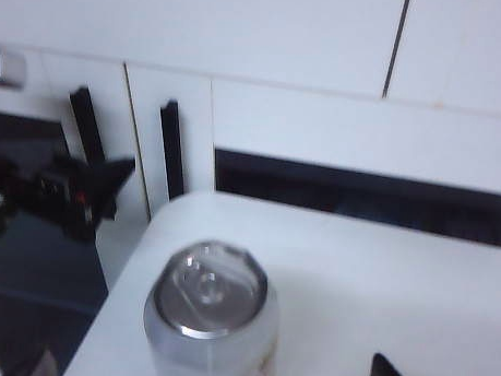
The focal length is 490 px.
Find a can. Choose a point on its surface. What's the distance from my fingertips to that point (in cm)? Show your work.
Where the fingertips would meet: at (210, 360), depth ≈ 9.6 cm
Can: at (211, 309), depth ≈ 21.9 cm
Ahead = object depth - fingertip depth = 21.9 - 9.6 = 12.3 cm
Right of the fingertips ≈ -1.1 cm
Down from the fingertips ≈ 2.6 cm
Total distance = √(ahead² + right² + down²) = √(12.3² + (-1.1)² + 2.6²) = 12.6 cm
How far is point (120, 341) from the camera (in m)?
0.330
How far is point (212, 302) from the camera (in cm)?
22.2
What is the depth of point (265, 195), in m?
0.451
